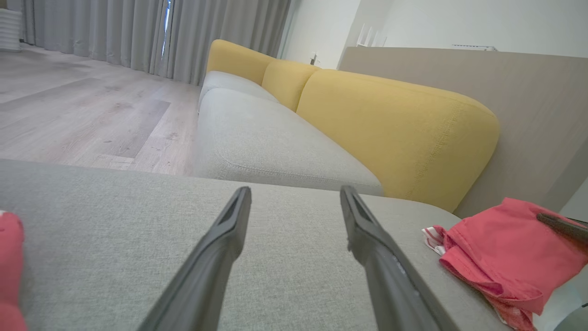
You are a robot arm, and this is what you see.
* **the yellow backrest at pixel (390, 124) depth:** 81.5 cm
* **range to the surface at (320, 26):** 213.6 cm
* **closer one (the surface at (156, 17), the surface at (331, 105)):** the surface at (331, 105)
